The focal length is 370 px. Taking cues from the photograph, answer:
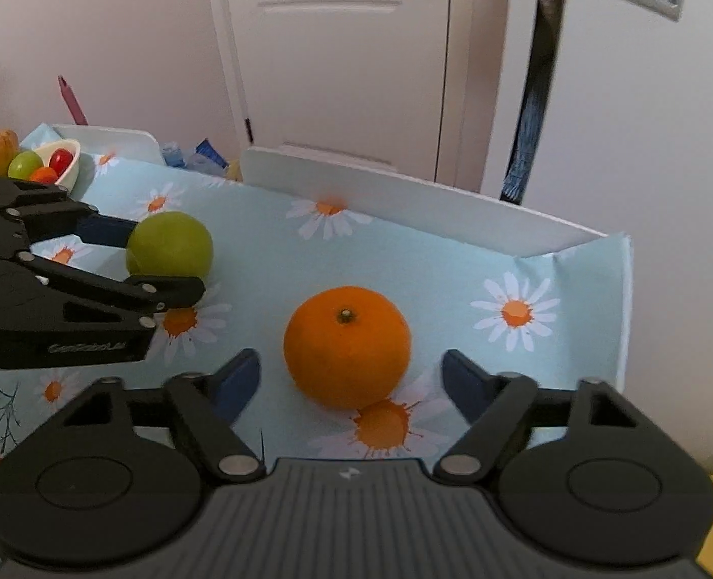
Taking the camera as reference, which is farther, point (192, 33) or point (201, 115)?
point (201, 115)

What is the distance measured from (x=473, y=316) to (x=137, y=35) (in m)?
1.205

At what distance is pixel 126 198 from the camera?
0.296 metres

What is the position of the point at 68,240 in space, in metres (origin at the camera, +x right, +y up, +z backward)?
(-0.259, 0.040, -0.265)

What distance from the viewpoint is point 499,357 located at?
7.53 inches

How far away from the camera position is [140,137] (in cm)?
30.6

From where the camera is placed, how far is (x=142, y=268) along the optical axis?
18.7 centimetres

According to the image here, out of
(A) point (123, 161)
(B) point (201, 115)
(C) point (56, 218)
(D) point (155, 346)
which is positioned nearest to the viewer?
(C) point (56, 218)

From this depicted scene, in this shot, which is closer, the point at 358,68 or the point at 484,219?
the point at 484,219

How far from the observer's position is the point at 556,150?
237 mm

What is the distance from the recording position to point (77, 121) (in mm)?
496

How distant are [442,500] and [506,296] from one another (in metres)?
0.184

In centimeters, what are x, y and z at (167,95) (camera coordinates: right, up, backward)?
(-62.8, 63.6, -101.7)

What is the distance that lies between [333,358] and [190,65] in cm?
131.7

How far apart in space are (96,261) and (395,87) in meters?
1.032

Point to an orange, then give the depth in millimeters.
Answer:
(347, 344), 154 millimeters

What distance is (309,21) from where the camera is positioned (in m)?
0.948

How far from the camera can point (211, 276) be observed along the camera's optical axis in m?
0.233
